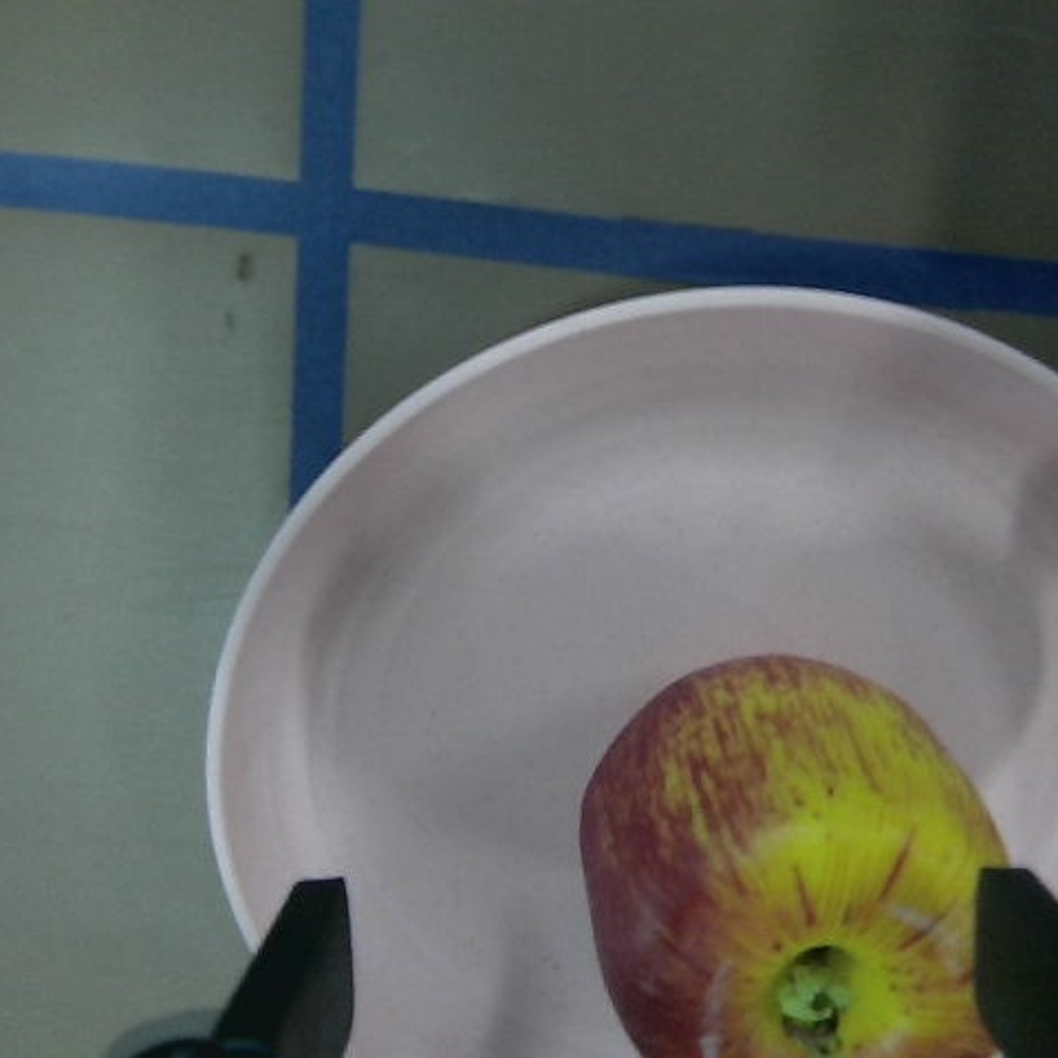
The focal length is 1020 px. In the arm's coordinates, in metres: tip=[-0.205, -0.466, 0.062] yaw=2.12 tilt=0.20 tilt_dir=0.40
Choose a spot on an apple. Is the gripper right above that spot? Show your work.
Apple: at (803, 858)
Spot straight below the gripper: (653, 898)
Gap right in the picture: about 0.021 m
Gap up in the picture: about 0.014 m
Picture right, in the arm's axes = (cos(yaw), sin(yaw)) = (cos(2.12), sin(2.12)) = (-0.522, 0.853)
Picture up, in the arm's axes = (-sin(yaw), cos(yaw)) = (-0.853, -0.522)
Move = gap right * picture right + gap up * picture up = 0.021 * (-0.522, 0.853) + 0.014 * (-0.853, -0.522) = (-0.023, 0.011) m
New position = tip + move = (-0.205, -0.466) + (-0.023, 0.011) = (-0.228, -0.455) m
Distance to move = sqrt((-0.023)^2 + 0.011^2) = 0.025 m
Lined up (within 0.02 m)? 0.025 >= 0.02, so no
